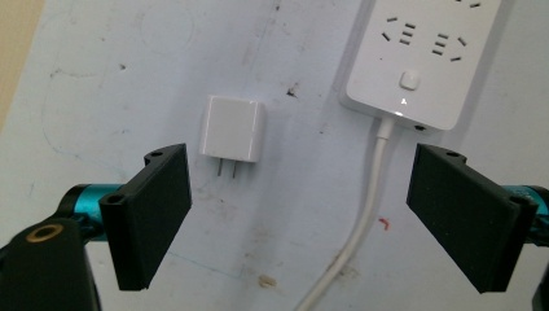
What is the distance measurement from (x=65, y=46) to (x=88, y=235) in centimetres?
26.5

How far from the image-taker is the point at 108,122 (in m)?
0.255

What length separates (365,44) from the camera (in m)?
0.211

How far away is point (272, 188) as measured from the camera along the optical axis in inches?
9.58

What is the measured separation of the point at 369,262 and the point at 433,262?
0.172 ft

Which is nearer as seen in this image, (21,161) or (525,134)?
(525,134)

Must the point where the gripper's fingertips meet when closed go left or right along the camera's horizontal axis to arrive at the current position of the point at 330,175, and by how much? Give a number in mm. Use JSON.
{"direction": "right", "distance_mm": 38}

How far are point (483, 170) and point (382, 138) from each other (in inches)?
3.64

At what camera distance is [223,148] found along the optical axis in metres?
0.220

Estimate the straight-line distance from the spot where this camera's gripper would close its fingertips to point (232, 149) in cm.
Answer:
11.5

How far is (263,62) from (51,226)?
20.9cm

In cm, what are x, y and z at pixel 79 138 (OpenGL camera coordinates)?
(-18.0, 1.6, -25.7)

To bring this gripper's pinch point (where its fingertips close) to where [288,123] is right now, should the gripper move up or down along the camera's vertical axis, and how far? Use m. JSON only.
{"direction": "up", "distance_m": 0.035}

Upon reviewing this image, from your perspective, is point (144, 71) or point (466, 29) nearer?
point (466, 29)

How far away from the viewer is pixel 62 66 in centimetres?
25.8

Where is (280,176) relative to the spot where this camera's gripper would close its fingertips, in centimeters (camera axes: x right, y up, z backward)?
(-0.5, -1.1, -12.9)

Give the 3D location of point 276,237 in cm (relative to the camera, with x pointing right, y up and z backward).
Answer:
(0.1, -7.1, -24.3)

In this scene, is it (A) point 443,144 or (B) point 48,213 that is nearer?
(A) point 443,144

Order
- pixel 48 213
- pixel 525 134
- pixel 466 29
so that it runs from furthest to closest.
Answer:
pixel 48 213 → pixel 525 134 → pixel 466 29

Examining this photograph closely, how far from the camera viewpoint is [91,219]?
0.248 feet

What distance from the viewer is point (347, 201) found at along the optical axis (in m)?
0.239

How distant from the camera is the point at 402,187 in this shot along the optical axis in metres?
0.236

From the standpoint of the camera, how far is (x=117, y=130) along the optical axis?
0.834 ft

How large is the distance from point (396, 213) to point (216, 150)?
0.517ft

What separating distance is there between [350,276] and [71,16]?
0.343 m

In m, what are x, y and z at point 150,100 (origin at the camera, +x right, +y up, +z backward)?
(-0.111, 0.050, -0.252)

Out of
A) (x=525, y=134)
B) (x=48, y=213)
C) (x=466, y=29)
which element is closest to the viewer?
(x=466, y=29)
